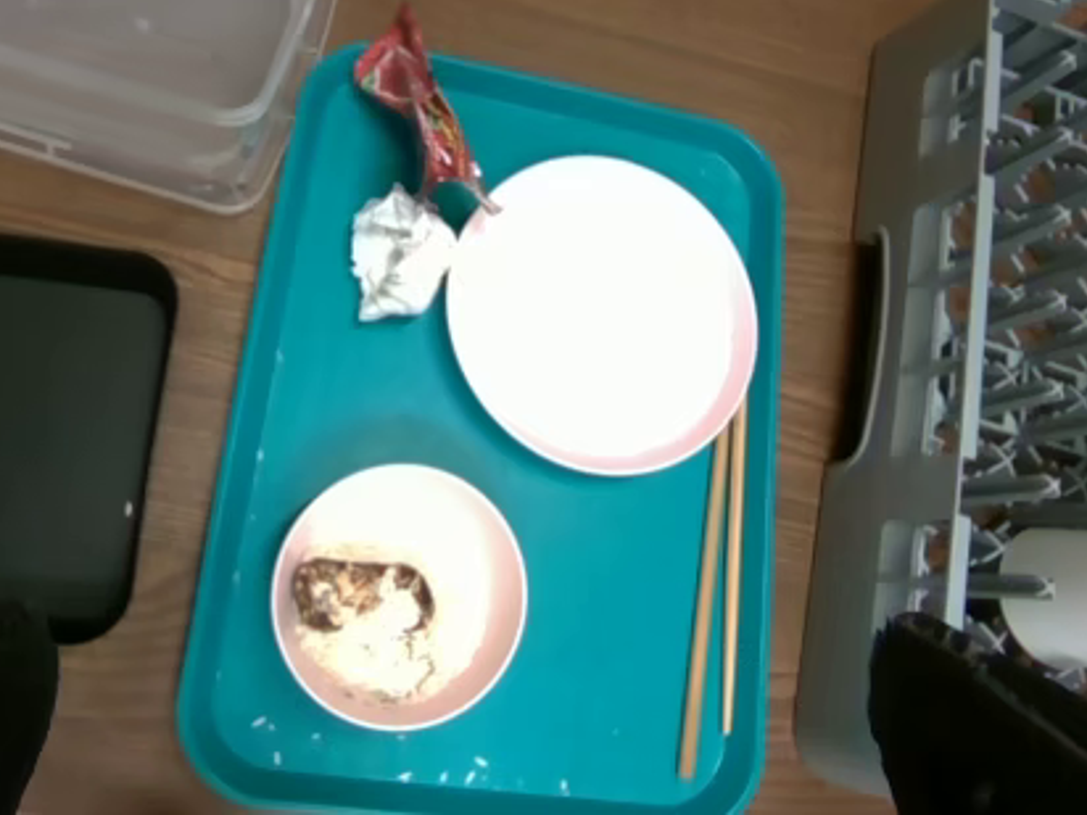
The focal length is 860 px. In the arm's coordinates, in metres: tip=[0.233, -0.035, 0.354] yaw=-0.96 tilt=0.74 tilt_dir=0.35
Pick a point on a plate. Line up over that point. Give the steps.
Plate: at (602, 312)
Spot straight below the gripper: (301, 585)
Error right in the picture: about 0.166 m
Error up in the picture: about 0.155 m
Picture right, in the arm's axes = (cos(yaw), sin(yaw)) = (cos(-0.96), sin(-0.96)) = (0.574, -0.819)
Picture up, in the arm's axes = (-sin(yaw), cos(yaw)) = (0.819, 0.574)
Move = error right * picture right + error up * picture up = 0.166 * (0.574, -0.819) + 0.155 * (0.819, 0.574) = (0.222, -0.047) m
New position = tip + move = (0.233, -0.035) + (0.222, -0.047) = (0.455, -0.082) m
Length of the move = sqrt(0.222^2 + (-0.047)^2) = 0.227 m
Already lined up (within 0.02 m)? 0.227 >= 0.02, so no
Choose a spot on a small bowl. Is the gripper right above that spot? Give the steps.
Small bowl: at (407, 510)
Spot straight below the gripper: (301, 585)
Error right in the picture: about 0.052 m
Error up in the picture: about 0.038 m
Picture right, in the arm's axes = (cos(yaw), sin(yaw)) = (cos(-0.96), sin(-0.96)) = (0.574, -0.819)
Picture up, in the arm's axes = (-sin(yaw), cos(yaw)) = (0.819, 0.574)
Move = error right * picture right + error up * picture up = 0.052 * (0.574, -0.819) + 0.038 * (0.819, 0.574) = (0.061, -0.021) m
New position = tip + move = (0.233, -0.035) + (0.061, -0.021) = (0.294, -0.056) m
Length of the move = sqrt(0.061^2 + (-0.021)^2) = 0.065 m
Lined up (within 0.02 m)? 0.065 >= 0.02, so no
